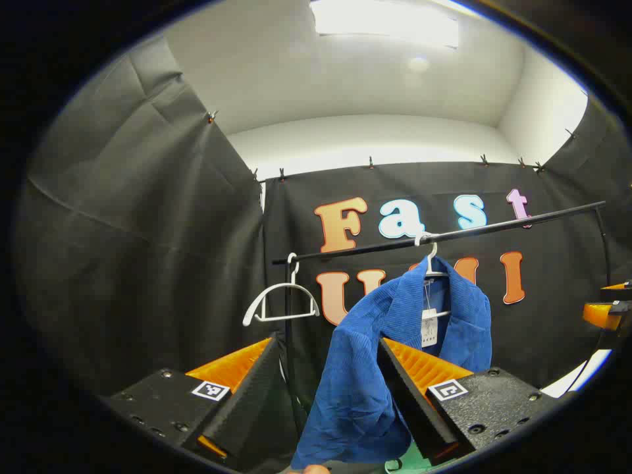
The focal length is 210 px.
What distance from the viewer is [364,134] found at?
1959 mm

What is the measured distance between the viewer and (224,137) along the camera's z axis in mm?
826

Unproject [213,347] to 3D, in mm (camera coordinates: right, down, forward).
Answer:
(-356, 418, 560)

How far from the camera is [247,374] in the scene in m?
0.089

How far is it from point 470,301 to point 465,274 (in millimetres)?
600

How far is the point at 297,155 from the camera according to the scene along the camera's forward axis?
6.549 feet

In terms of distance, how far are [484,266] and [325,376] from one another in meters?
0.943

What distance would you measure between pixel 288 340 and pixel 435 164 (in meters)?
1.295

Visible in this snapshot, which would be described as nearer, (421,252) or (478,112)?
(421,252)

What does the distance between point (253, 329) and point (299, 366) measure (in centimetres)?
33.5

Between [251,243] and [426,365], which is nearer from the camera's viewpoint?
[426,365]

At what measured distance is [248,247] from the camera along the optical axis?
971mm

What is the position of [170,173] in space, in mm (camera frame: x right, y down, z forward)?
(-438, -214, 490)

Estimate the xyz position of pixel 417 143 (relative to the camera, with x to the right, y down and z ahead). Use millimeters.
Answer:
(1029, -1111, 1807)

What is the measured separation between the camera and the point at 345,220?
1060mm

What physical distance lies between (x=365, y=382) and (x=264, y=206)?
46.65 inches

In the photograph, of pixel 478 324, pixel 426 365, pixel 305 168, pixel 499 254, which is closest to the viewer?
pixel 426 365

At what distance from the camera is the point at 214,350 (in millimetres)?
560

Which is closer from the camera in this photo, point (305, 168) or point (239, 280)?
point (239, 280)

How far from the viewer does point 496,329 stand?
60.8 centimetres

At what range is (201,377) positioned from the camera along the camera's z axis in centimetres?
7.5

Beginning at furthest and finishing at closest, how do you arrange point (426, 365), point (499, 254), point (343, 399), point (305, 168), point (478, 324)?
point (305, 168)
point (499, 254)
point (478, 324)
point (343, 399)
point (426, 365)

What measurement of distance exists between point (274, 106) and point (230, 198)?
78.74 inches
